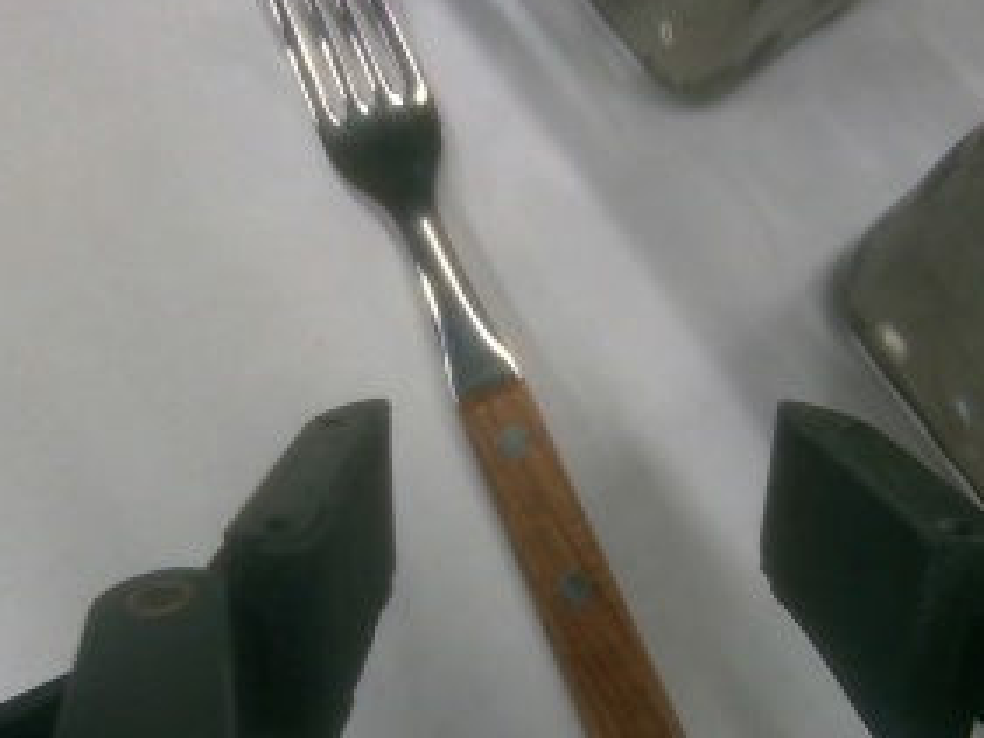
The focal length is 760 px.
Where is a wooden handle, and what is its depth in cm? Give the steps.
Position in the image: (632, 725)
Opposite edges: (546, 628), (620, 595)
Size in the image = √((620 − 546)² + (628 − 595)²) = 81 px
Actual size ≈ 1.5 cm
Depth = focal length × actual size / size in the image = 760 × 1.5 / 81 = 14.1 cm
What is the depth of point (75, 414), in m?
0.151
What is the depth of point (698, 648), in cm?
13.9
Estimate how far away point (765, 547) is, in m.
0.102
